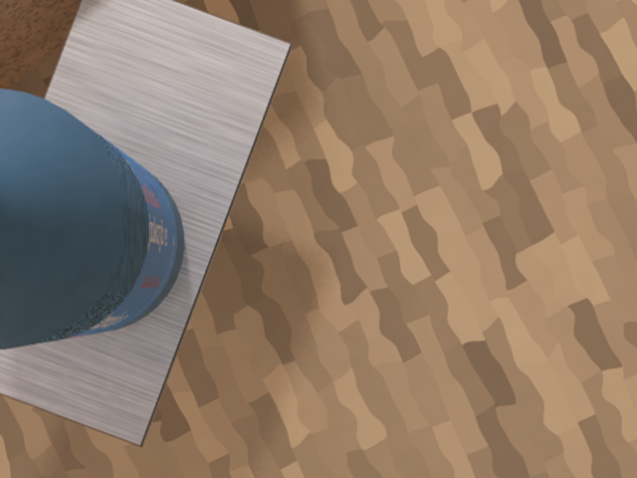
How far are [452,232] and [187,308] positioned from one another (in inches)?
8.74

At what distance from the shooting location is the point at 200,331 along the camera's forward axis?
896 millimetres

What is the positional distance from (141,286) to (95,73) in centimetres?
17.1

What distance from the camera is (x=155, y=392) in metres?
0.732

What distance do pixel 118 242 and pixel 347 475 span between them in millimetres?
424

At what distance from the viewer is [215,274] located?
897 mm

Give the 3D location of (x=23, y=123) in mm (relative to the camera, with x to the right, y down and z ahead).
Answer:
(-95, -37, 483)

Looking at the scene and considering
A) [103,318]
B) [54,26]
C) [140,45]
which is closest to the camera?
[103,318]

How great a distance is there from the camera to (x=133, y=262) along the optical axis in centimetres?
55.0

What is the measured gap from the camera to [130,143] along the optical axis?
73.7 cm

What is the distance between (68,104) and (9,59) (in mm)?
125

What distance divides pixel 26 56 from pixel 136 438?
0.255m

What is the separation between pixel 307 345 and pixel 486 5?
0.759ft

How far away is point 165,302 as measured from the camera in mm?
734

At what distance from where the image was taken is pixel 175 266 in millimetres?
707

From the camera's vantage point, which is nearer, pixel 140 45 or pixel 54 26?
pixel 140 45

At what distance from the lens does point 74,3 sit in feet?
2.736

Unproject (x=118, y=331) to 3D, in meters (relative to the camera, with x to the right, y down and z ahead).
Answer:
(-0.098, 0.045, 0.733)

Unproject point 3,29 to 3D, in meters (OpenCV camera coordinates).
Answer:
(-0.166, -0.110, 0.788)

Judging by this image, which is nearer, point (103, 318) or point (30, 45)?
point (103, 318)

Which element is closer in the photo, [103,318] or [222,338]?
[103,318]

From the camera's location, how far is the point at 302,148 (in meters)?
0.900

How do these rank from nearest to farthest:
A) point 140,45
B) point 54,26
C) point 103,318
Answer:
point 103,318 → point 140,45 → point 54,26
